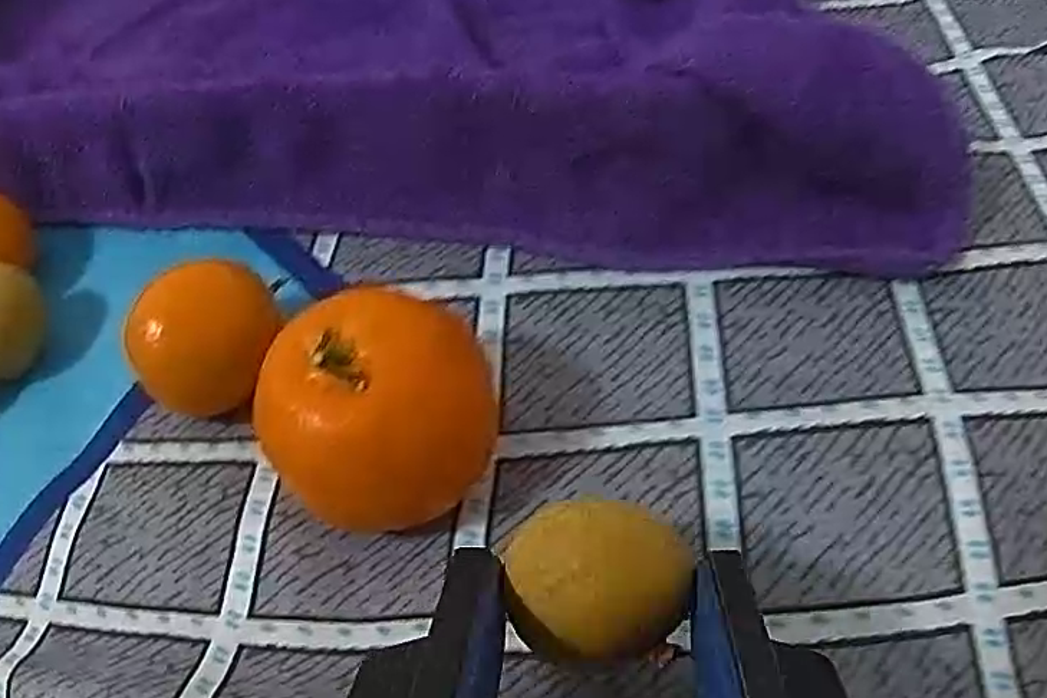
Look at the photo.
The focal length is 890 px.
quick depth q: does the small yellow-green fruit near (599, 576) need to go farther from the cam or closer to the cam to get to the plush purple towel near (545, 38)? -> farther
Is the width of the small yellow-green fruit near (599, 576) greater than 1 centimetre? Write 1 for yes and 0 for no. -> 1
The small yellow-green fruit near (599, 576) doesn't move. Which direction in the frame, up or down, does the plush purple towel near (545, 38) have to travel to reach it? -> down
